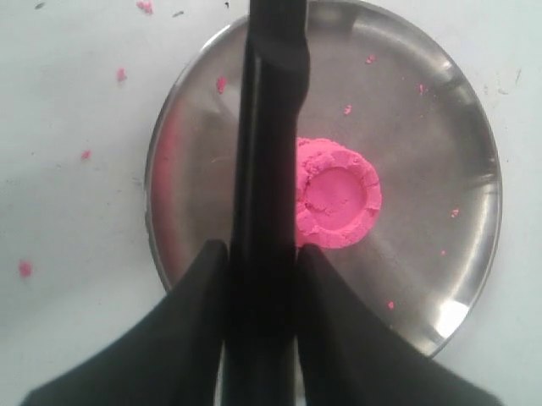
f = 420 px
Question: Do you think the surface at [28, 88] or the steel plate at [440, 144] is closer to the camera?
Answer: surface at [28, 88]

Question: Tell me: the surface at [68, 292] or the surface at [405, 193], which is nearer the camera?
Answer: surface at [68, 292]

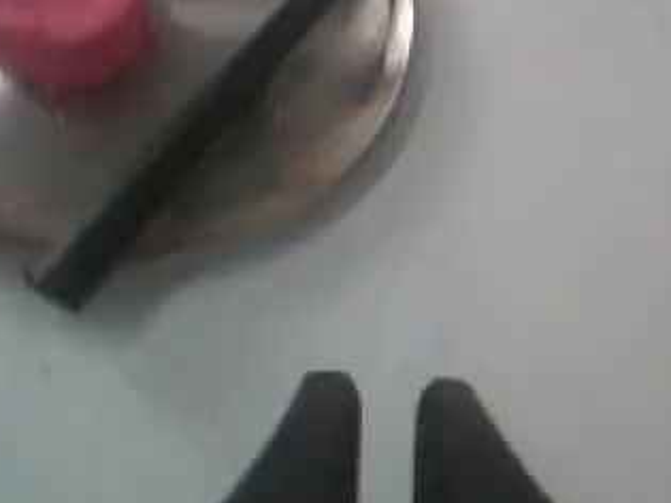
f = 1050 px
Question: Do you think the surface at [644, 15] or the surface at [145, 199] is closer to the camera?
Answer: surface at [145, 199]

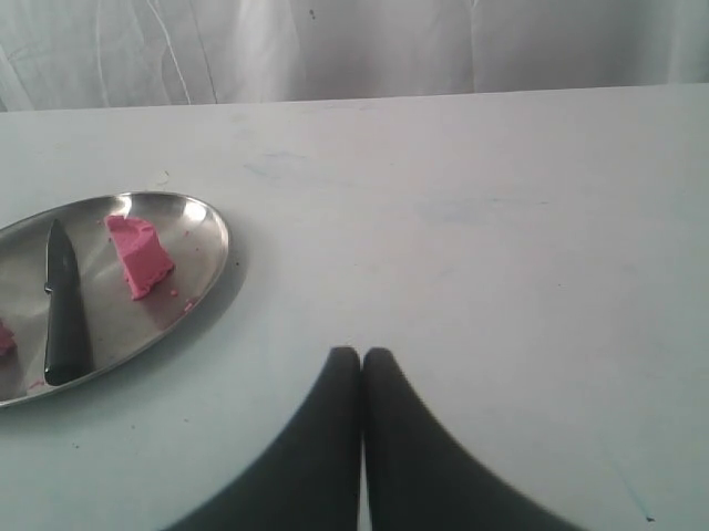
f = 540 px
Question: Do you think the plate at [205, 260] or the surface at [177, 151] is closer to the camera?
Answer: plate at [205, 260]

